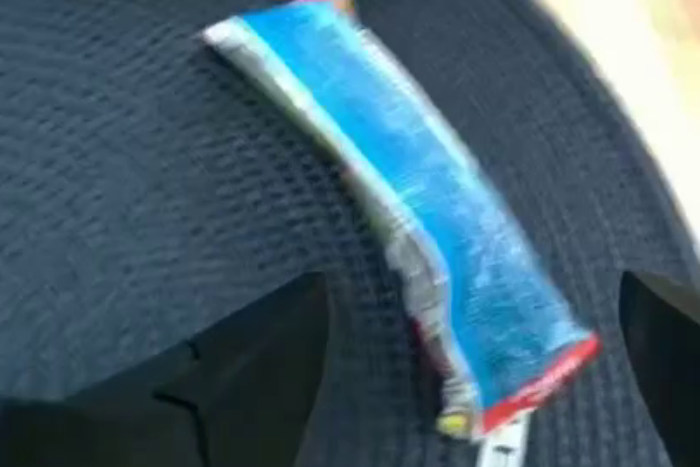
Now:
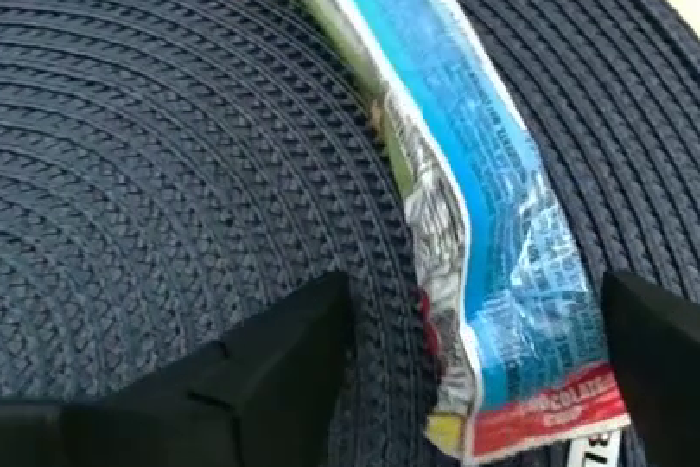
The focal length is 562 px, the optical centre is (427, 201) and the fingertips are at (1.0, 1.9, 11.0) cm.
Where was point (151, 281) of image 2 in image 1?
[127, 284]
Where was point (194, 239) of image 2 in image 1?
[164, 248]
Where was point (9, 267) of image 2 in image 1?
out of view
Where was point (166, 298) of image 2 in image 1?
[142, 299]
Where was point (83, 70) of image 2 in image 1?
[55, 94]
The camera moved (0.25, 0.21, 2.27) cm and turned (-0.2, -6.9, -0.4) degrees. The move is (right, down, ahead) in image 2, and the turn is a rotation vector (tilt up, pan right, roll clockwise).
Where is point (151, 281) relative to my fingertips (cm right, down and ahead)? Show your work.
In image 1: (127, 284)
Lens distortion: small
Corrected for the turn = (127, 284) rotated by (0.2, 6.9, 0.4) degrees = (209, 276)
Parallax in x = 209 - 151 = 58 px
Pixels from centre = 209 - 427 = -218 px
Depth = (focal length * move right - pixels from centre * move ahead) / parallax = (562 * 0.25 - (-218) * 2.27) / 58 = (140.5 - (-494.86)) / 58 = 635.36 / 58 = 11.0 cm
Right of the camera = (x - centre x) * depth / focal length = (151 - 427) * 11.0 / 562 = -5.4 cm
Down from the camera = (y - centre y) * depth / focal length = (281 - 201) * 11.0 / 562 = 1.6 cm
Offset = (right, down, depth) - fingertips = (-5.4, 1.6, 11.0) - (1.0, 1.9, 11.0) = (-6.4, -0.3, 0.0) cm
Would the fingertips close on that exact spot? no
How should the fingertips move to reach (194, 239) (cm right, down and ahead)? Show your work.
In image 1: (164, 248)
Lens distortion: small
Corrected for the turn = (164, 248) rotated by (0.2, 6.9, 0.4) degrees = (242, 242)
Parallax in x = 242 - 194 = 48 px
Pixels from centre = 242 - 427 = -185 px
Depth = (focal length * move right - pixels from centre * move ahead) / parallax = (562 * 0.25 - (-185) * 2.27) / 48 = (140.5 - (-419.95)) / 48 = 560.45 / 48 = 11.7 cm
Right of the camera = (x - centre x) * depth / focal length = (194 - 427) * 11.7 / 562 = -4.9 cm
Down from the camera = (y - centre y) * depth / focal length = (239 - 201) * 11.7 / 562 = 0.8 cm
Offset = (right, down, depth) - fingertips = (-4.9, 0.8, 11.7) - (1.0, 1.9, 11.0) = (-5.9, -1.1, 0.7) cm
Would the fingertips close on that exact spot? no
